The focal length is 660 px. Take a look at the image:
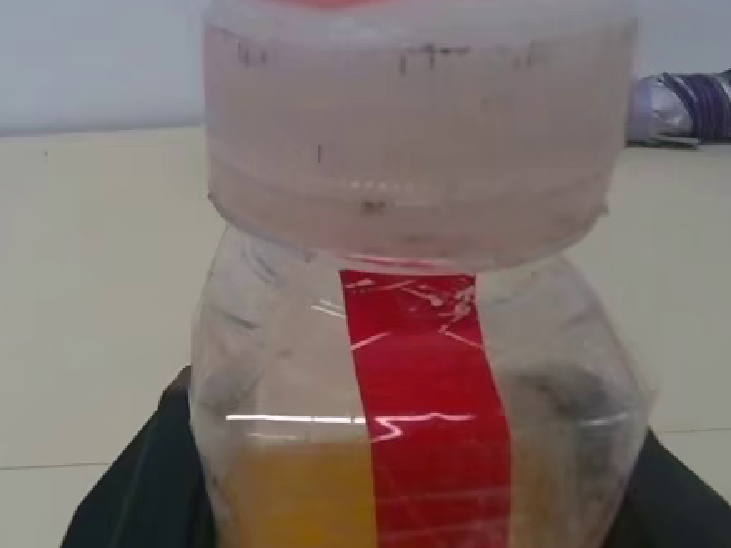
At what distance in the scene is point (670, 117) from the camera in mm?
472

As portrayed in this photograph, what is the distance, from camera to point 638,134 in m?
0.475

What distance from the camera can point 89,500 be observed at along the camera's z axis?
63 millimetres

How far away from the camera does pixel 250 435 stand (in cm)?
5.9

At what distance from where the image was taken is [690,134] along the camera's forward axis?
0.483m

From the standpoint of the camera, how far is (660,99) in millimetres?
472

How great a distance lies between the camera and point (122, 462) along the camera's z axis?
6.7 cm

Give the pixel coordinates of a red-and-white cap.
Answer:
(415,94)
